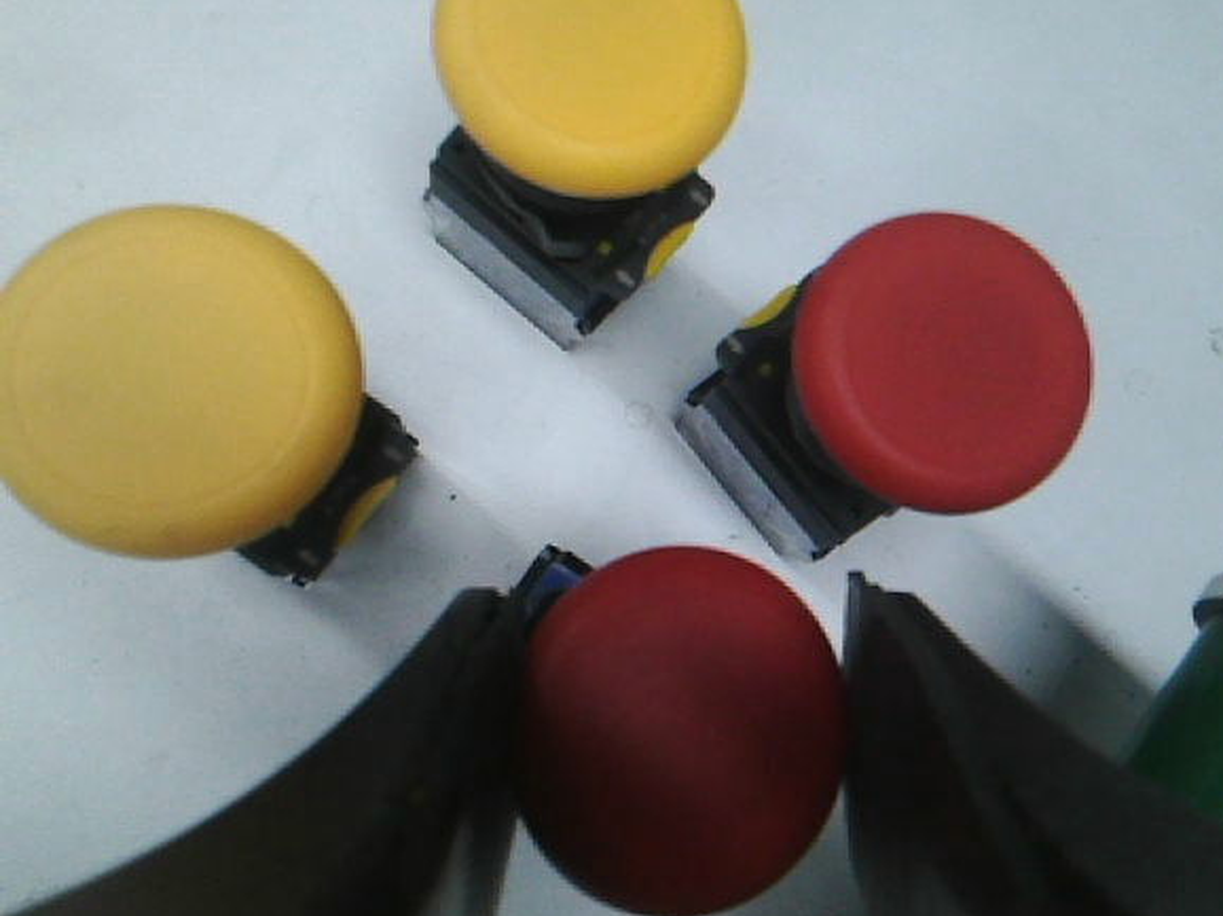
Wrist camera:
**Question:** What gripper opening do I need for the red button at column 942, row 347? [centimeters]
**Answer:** Around 3.8 centimeters across.

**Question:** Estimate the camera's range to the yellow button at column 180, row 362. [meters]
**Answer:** Estimated at 0.109 meters.

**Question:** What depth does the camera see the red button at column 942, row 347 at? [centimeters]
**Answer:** Approximately 12.7 centimeters.

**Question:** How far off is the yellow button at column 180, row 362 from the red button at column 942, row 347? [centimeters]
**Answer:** About 8.6 centimeters, straight-line.

